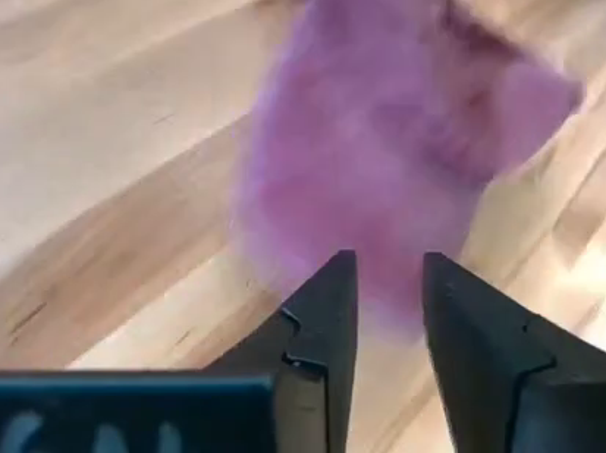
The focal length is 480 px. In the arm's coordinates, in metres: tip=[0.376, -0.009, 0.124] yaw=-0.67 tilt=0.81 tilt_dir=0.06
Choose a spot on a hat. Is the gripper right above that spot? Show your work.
Hat: at (382, 132)
Where the gripper would land: (207, 274)
Error right in the image ≈ 0.085 m
Error up in the image ≈ 0.073 m
Image right, in the arm's axes = (cos(yaw), sin(yaw)) = (cos(-0.67), sin(-0.67)) = (0.784, -0.621)
Image up, in the arm's axes = (-sin(yaw), cos(yaw)) = (0.621, 0.784)
Move = error right * image right + error up * image up = 0.085 * (0.784, -0.621) + 0.073 * (0.621, 0.784) = (0.112, 0.004) m
Target = tip + move = (0.376, -0.009) + (0.112, 0.004) = (0.488, -0.005) m
Length of the move = sqrt(0.112^2 + 0.004^2) = 0.112 m
Lined up (within 0.02 m)? 0.112 >= 0.02, so no
